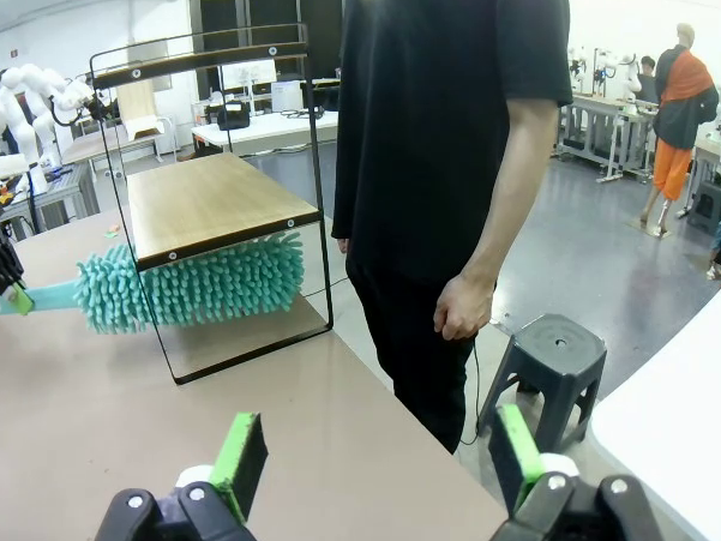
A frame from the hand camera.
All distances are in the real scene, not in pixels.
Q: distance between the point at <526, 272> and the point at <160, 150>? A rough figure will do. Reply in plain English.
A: Measured point to point, the point at <526, 272> and the point at <160, 150> are 4.6 m apart.
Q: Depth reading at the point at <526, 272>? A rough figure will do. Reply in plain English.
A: The point at <526, 272> has a depth from the camera of 2.3 m.
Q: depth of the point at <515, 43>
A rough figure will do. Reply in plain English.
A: The distance from the camera to the point at <515, 43> comes out to 0.4 m.
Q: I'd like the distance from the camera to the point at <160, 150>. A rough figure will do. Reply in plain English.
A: From where the picture was taken, the point at <160, 150> is about 4.9 m away.
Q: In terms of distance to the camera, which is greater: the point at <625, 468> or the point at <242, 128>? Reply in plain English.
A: As for the point at <625, 468> and the point at <242, 128>, the farther away is the point at <242, 128>.
